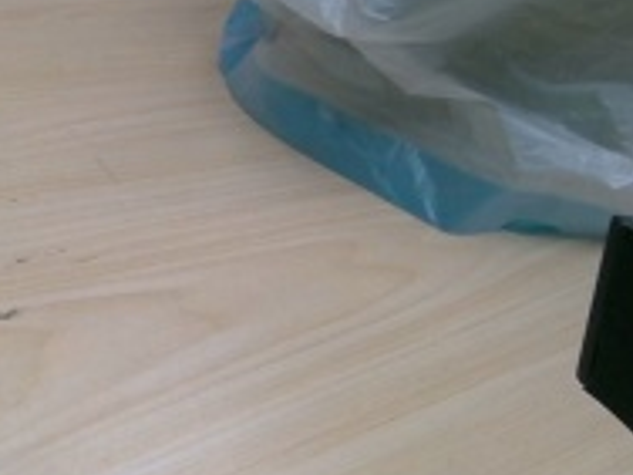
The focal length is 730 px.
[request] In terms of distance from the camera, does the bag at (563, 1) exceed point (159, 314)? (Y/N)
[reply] Y.
